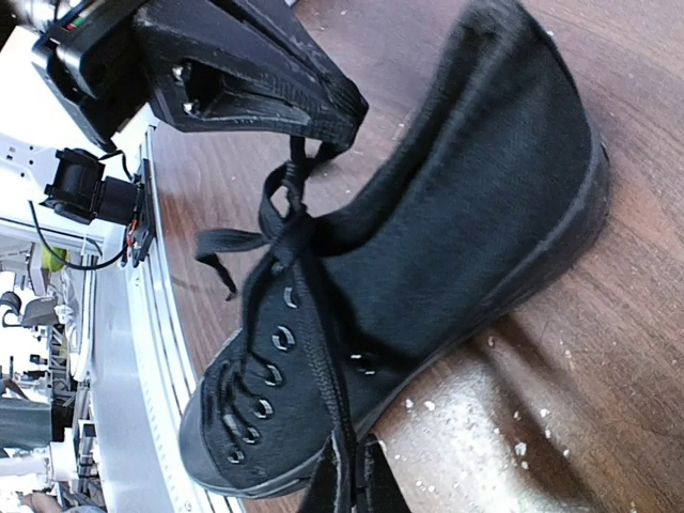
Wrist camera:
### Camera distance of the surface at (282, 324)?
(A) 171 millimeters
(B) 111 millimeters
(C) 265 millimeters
B

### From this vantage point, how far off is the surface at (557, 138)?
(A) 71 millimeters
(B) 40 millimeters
A

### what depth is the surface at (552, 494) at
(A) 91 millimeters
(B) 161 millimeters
A

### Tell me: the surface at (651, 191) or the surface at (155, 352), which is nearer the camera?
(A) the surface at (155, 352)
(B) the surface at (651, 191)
B

